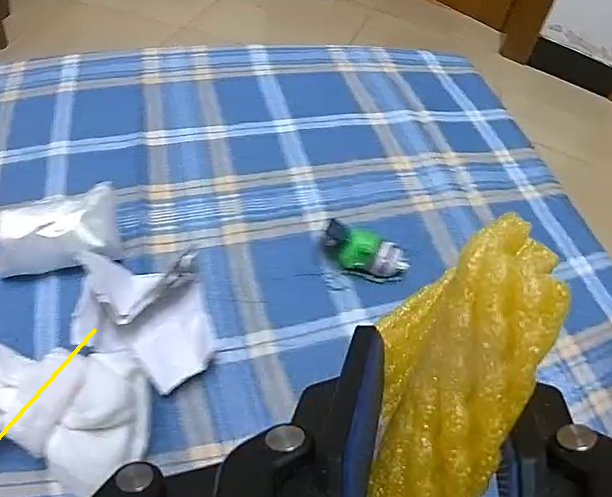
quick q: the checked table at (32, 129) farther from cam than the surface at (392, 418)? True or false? true
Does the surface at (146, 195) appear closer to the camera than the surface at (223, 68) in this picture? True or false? true
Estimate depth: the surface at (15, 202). 262 mm
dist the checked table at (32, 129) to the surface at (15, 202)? 64 mm
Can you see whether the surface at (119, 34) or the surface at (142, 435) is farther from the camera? the surface at (119, 34)
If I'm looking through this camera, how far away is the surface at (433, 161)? 326 mm
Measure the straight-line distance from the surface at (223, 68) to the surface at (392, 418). 321 mm
